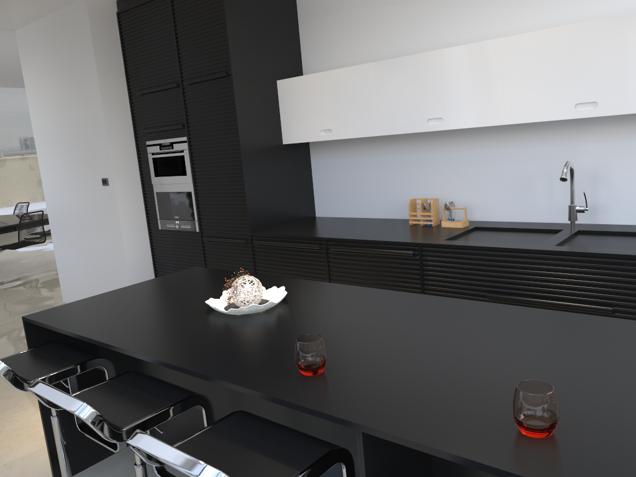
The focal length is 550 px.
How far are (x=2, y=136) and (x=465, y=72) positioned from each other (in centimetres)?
1054

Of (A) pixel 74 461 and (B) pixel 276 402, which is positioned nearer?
(B) pixel 276 402

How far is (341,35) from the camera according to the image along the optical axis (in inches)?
174

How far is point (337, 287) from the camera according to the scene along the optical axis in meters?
2.55

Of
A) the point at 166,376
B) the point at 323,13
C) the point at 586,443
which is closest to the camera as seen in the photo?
the point at 586,443

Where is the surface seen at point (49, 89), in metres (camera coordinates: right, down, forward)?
(-2.64, -1.47, 5.42)

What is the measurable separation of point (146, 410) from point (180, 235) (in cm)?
334

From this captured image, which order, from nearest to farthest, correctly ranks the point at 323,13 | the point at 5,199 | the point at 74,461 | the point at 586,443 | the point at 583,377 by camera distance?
1. the point at 586,443
2. the point at 583,377
3. the point at 74,461
4. the point at 323,13
5. the point at 5,199

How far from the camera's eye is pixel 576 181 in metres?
3.51

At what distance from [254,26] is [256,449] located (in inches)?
142

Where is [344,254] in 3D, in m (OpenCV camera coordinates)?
(0.18, 0.11, 3.80)

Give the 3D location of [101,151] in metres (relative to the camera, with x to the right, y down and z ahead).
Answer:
(-1.96, -0.79, 5.00)

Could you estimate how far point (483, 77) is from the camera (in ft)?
11.2

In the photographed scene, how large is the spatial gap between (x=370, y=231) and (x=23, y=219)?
6318 mm

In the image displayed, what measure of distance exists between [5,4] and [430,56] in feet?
12.0

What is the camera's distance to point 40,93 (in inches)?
219

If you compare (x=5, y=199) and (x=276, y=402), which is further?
(x=5, y=199)

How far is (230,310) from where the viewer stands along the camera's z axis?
2228 millimetres

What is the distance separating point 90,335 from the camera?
85.4 inches

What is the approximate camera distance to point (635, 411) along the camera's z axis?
127cm

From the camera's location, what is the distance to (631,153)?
3282mm

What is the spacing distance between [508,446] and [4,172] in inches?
483

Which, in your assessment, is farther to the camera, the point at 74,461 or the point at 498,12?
the point at 498,12
